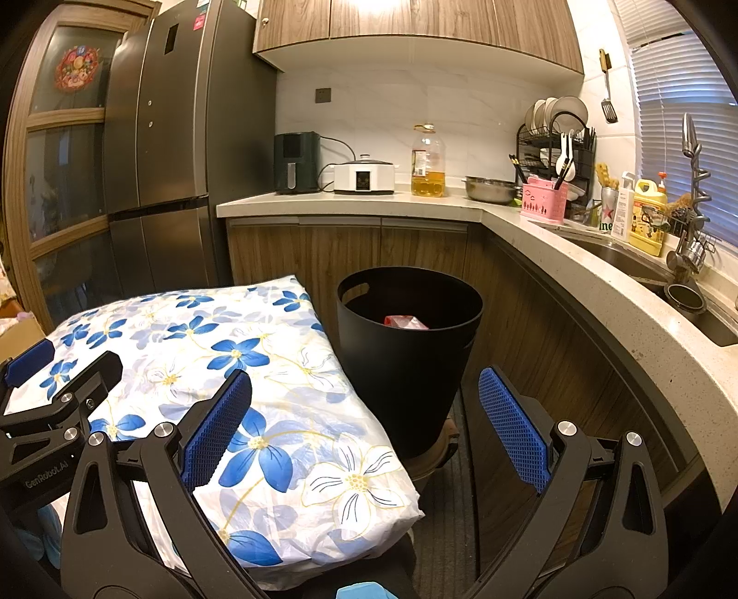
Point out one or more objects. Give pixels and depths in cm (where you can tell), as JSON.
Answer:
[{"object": "red wrapper", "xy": [406, 321]}, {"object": "black bin", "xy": [408, 368], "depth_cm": 34.3}]

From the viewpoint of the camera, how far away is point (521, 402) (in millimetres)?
80

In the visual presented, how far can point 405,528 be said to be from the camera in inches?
7.05

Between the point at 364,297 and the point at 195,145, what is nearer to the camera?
the point at 364,297

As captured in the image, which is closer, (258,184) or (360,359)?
(360,359)

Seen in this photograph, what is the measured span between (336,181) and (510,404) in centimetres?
119.5

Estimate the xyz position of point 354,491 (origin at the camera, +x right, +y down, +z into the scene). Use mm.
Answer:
(-9, 176, 203)

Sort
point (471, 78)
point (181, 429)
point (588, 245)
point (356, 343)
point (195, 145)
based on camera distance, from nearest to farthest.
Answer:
point (181, 429) → point (356, 343) → point (588, 245) → point (195, 145) → point (471, 78)

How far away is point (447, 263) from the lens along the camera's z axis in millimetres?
943

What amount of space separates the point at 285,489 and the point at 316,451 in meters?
0.051

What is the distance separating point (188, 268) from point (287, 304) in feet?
2.195

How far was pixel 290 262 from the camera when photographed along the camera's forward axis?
1.019 m

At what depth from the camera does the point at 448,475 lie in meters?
0.778

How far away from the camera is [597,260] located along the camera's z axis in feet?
1.126

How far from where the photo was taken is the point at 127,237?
93.1cm

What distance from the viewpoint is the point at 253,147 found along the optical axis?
3.748ft

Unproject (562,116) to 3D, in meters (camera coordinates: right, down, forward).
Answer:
(0.818, -0.733, 0.774)

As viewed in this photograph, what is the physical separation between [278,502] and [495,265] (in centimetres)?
78.6
